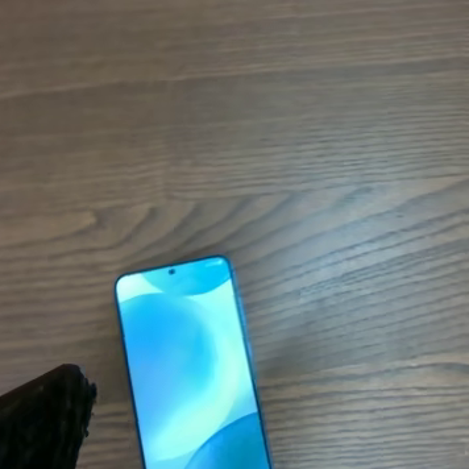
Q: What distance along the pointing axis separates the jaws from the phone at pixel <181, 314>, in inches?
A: 5.9 in
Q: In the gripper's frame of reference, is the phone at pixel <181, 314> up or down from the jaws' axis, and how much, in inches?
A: down: 3.5 in
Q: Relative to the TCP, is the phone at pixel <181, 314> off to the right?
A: no
